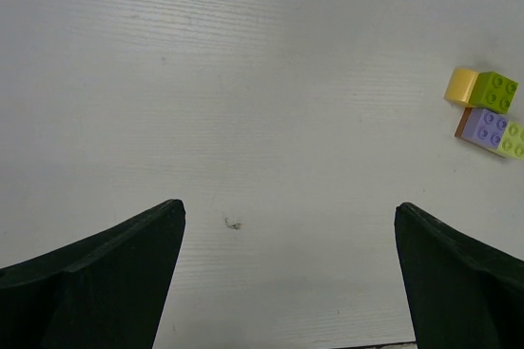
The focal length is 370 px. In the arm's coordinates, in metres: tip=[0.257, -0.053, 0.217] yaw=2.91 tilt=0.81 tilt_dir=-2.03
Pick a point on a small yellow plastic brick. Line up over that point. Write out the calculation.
Small yellow plastic brick: at (461, 84)
Spot straight below the gripper: (246, 163)
Offset right in the picture ≈ 0.209 m
Offset up in the picture ≈ 0.077 m
Picture right, in the arm's axes = (cos(yaw), sin(yaw)) = (cos(2.91), sin(2.91)) = (-0.973, 0.230)
Picture up, in the arm's axes = (-sin(yaw), cos(yaw)) = (-0.230, -0.973)
Move = offset right · picture right + offset up · picture up = 0.209 · (-0.973, 0.230) + 0.077 · (-0.230, -0.973) = (-0.221, -0.027) m
New position = tip + move = (0.257, -0.053) + (-0.221, -0.027) = (0.036, -0.080) m
Length of the move = √((-0.221)² + (-0.027)²) = 0.223 m
Lined up to begin with (within 0.02 m)? 0.223 ≥ 0.02, so no
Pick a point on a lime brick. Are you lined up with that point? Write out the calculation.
Lime brick: at (493, 93)
Spot straight below the gripper: (246, 163)
Offset right in the picture ≈ 0.224 m
Offset up in the picture ≈ 0.065 m
Picture right, in the arm's axes = (cos(yaw), sin(yaw)) = (cos(2.91), sin(2.91)) = (-0.973, 0.230)
Picture up, in the arm's axes = (-sin(yaw), cos(yaw)) = (-0.230, -0.973)
Move = offset right · picture right + offset up · picture up = 0.224 · (-0.973, 0.230) + 0.065 · (-0.230, -0.973) = (-0.233, -0.012) m
New position = tip + move = (0.257, -0.053) + (-0.233, -0.012) = (0.024, -0.065) m
Length of the move = √((-0.233)² + (-0.012)²) = 0.233 m
Lined up (within 0.02 m)? 0.233 ≥ 0.02, so no
